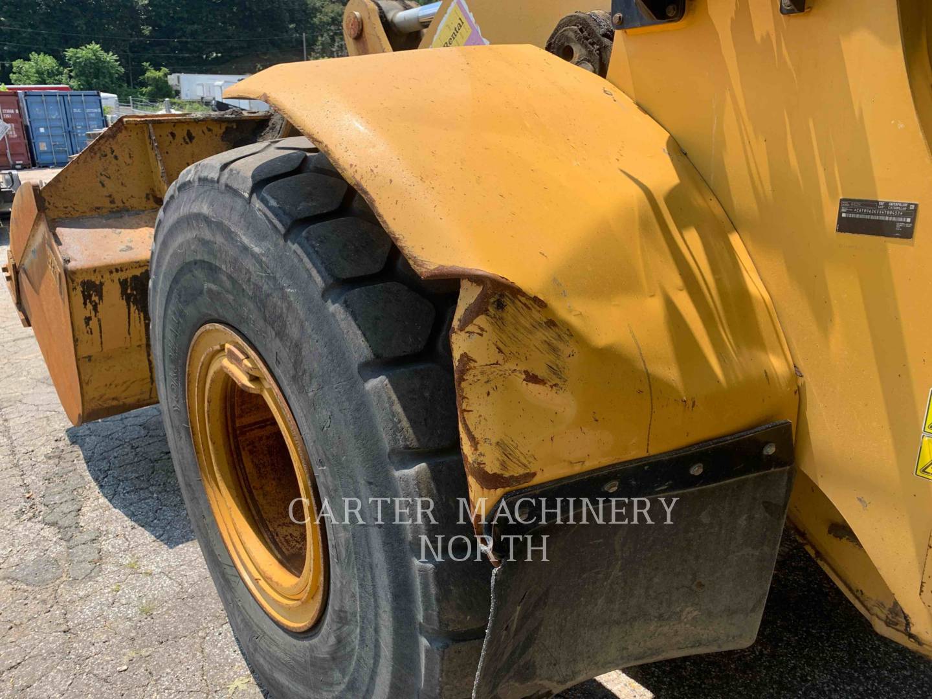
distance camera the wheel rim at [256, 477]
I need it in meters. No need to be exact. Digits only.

2.53

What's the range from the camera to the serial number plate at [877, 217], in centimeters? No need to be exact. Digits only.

173

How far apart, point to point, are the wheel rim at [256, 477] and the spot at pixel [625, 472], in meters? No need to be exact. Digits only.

1.09

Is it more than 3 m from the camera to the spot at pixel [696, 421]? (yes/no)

No

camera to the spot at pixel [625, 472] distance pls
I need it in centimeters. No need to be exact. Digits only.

178

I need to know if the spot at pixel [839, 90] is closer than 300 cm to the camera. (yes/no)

Yes

